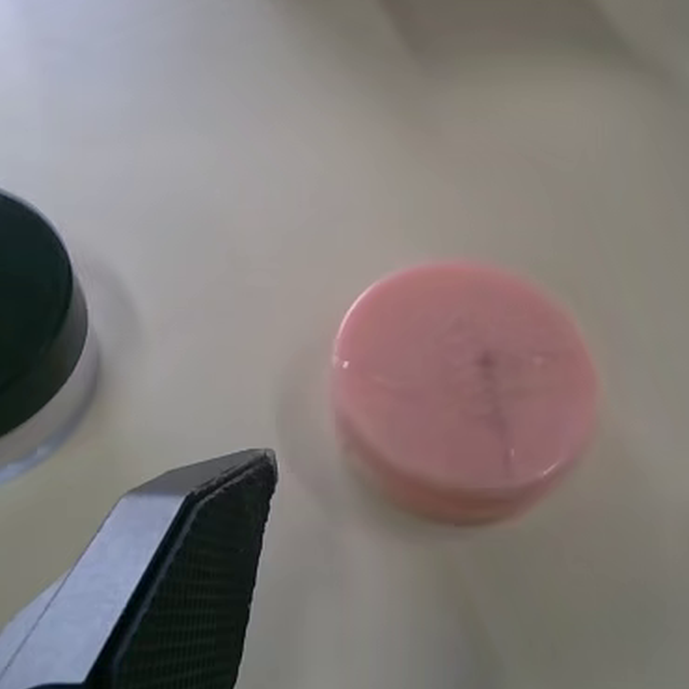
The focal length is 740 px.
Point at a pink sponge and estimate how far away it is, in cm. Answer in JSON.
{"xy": [464, 384], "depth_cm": 14.4}
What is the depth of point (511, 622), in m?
0.14
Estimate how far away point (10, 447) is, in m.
0.13
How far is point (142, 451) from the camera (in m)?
0.14
